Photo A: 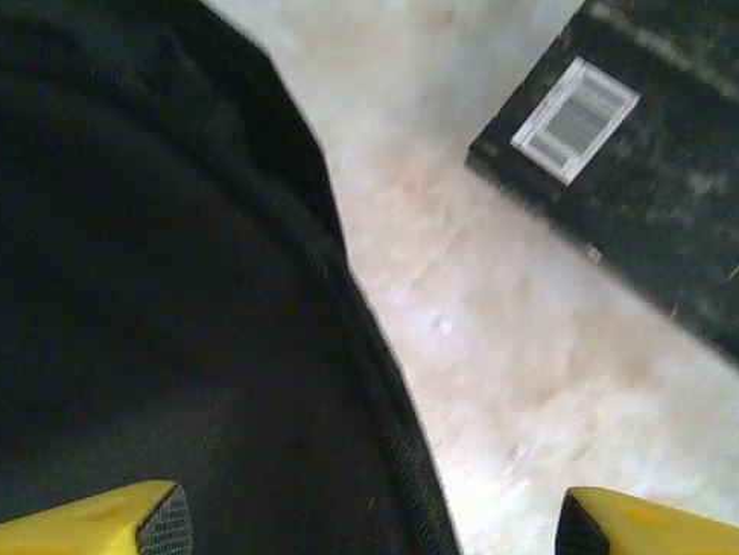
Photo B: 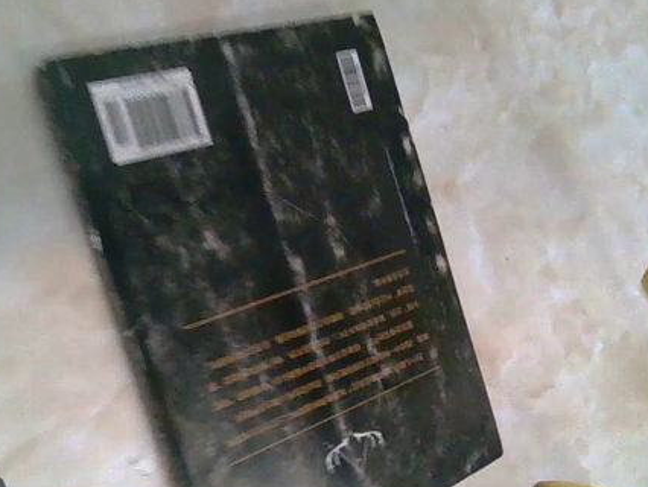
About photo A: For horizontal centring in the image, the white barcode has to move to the left.
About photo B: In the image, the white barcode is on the left.
